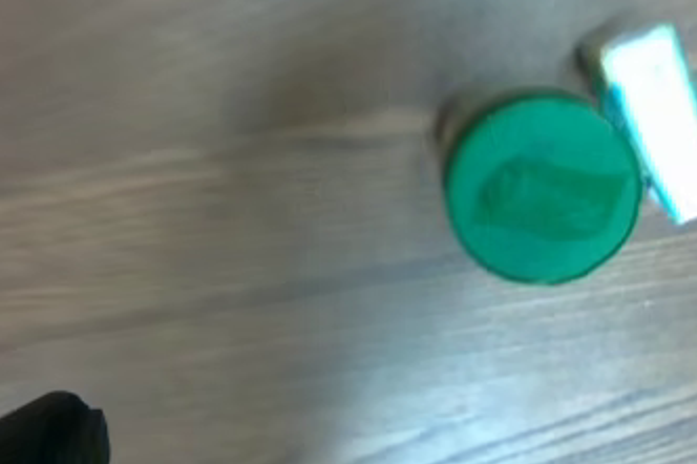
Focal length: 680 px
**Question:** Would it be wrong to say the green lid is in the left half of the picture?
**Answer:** Yes.

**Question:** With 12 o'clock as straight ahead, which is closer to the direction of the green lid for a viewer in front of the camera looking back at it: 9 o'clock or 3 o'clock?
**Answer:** 9 o'clock.

